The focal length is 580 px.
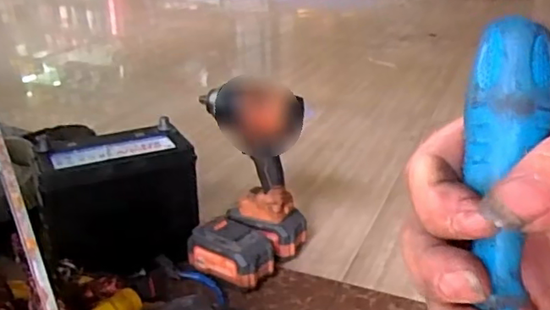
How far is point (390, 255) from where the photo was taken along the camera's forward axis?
100.3cm

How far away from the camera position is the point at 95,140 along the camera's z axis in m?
0.93

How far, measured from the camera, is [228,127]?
3.059 feet

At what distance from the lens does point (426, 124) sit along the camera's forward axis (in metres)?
1.64

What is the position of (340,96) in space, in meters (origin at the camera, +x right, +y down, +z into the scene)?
(0.202, -0.179, 1.802)

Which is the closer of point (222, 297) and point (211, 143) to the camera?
point (222, 297)

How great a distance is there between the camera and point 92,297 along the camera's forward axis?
27.88 inches

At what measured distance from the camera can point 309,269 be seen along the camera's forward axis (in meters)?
0.96

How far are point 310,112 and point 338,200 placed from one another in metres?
0.49

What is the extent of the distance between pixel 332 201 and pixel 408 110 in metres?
0.64

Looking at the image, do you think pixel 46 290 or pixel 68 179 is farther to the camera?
pixel 68 179

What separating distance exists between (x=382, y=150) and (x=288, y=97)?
56.7 centimetres

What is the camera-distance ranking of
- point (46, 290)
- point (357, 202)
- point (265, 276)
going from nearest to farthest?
point (46, 290)
point (265, 276)
point (357, 202)

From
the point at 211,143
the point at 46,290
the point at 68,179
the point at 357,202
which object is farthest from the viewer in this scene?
the point at 211,143

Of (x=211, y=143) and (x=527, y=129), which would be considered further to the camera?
(x=211, y=143)

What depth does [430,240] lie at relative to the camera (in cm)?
20.4

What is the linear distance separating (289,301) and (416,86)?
124.4 centimetres

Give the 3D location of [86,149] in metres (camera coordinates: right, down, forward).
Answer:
(-0.290, -0.008, 0.899)

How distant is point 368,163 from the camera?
1340mm

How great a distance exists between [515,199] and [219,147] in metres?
1.17

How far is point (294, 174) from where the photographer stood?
1284 mm

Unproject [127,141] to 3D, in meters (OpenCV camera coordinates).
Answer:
(-0.236, -0.021, 0.935)

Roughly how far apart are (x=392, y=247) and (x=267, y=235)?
0.746 feet
